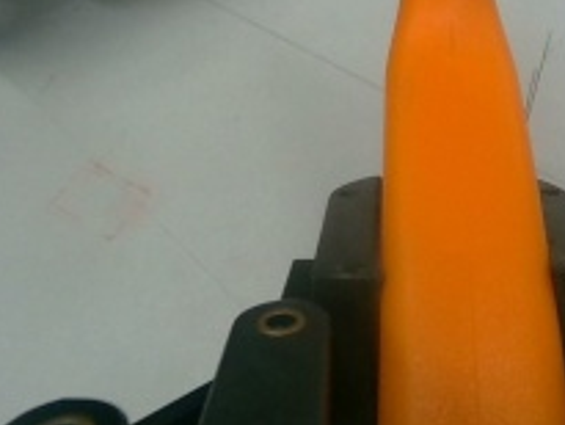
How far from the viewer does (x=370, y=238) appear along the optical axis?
8.7 centimetres

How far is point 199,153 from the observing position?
0.245 m

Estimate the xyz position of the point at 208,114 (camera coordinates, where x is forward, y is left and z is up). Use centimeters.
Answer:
(25.6, 2.9, 4.1)

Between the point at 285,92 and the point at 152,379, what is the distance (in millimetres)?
117

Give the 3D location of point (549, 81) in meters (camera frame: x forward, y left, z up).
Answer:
(0.192, -0.091, 0.045)

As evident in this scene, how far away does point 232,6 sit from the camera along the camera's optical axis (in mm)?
290

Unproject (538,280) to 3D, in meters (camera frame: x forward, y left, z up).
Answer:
(0.074, -0.033, -0.009)

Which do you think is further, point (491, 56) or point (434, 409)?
point (491, 56)

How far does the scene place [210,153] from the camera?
9.55 inches

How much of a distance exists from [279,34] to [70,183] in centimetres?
10.8

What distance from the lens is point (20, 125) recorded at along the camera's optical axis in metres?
0.306

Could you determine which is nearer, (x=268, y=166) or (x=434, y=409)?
(x=434, y=409)

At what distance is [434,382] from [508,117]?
0.043 meters

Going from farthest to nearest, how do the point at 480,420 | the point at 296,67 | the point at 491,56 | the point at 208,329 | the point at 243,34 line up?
the point at 243,34, the point at 296,67, the point at 208,329, the point at 491,56, the point at 480,420

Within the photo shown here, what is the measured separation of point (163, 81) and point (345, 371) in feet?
0.736

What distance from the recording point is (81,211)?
0.839ft

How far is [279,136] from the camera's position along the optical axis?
0.761 feet

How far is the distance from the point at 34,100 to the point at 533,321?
0.291 metres

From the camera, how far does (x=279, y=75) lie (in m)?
0.250

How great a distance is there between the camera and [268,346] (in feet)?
0.224

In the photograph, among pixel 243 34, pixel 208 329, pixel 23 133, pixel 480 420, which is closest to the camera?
pixel 480 420

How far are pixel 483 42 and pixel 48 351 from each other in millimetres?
186

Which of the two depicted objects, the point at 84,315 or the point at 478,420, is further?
the point at 84,315
